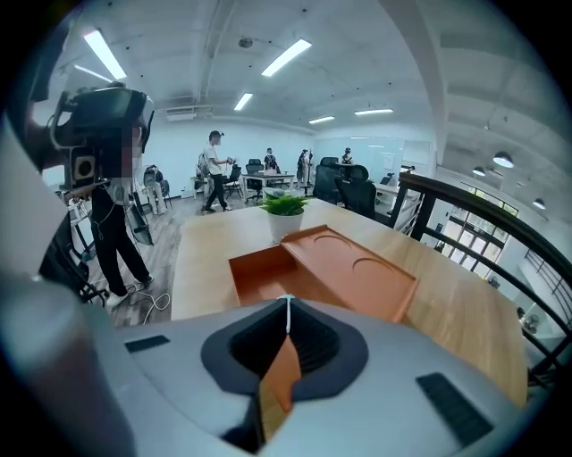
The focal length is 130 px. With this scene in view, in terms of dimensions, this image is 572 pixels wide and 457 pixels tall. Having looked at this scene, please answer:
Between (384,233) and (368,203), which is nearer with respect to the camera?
(384,233)

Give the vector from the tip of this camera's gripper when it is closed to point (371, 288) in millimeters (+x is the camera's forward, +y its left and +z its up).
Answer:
(76, -139, -36)

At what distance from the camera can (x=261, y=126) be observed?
4.320 metres

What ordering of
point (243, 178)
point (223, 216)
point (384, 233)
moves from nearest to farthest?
1. point (384, 233)
2. point (223, 216)
3. point (243, 178)

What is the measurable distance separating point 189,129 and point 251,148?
235.7 cm

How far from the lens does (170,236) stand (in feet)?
6.163

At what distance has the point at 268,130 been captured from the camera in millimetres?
4494

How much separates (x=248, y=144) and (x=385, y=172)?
5.085 meters

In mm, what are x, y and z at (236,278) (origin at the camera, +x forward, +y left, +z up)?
(263, 105, -96)

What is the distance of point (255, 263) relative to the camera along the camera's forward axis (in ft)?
0.900

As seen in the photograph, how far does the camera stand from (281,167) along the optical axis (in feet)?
17.579

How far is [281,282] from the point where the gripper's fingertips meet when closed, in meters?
0.171

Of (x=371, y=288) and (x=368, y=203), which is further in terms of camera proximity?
(x=368, y=203)

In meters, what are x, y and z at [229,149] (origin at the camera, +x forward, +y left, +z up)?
(4.225, 2.086, 2.985)

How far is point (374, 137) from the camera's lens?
12.457 feet

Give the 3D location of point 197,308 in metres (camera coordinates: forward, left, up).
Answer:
(0.204, 0.167, -0.143)

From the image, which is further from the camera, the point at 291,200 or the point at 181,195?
the point at 181,195

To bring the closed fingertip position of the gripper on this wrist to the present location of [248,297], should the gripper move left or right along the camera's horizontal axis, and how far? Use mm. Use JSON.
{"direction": "left", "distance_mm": 66}

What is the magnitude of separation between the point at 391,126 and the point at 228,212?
586.6 cm

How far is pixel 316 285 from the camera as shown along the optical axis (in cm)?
22.4

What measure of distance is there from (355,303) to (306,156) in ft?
19.436

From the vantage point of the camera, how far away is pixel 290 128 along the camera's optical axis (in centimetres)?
478.2

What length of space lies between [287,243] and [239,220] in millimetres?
360

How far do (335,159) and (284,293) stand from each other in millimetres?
2453

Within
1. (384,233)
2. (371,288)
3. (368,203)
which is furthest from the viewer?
(368,203)

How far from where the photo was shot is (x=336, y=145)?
15.806ft

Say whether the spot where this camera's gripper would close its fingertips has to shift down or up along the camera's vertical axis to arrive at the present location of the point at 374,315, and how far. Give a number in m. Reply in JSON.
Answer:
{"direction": "down", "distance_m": 0.058}
